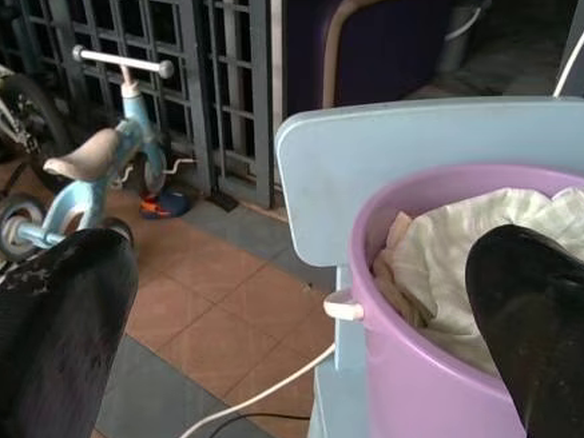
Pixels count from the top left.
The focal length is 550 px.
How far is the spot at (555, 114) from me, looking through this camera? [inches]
23.8 inches.

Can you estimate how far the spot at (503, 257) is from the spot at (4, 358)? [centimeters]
7.5 centimeters.

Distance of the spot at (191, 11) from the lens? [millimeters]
1316 millimeters.

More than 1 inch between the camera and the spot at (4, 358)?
Yep.

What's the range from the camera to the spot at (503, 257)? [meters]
0.091 meters.

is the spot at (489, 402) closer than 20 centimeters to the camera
Nope.

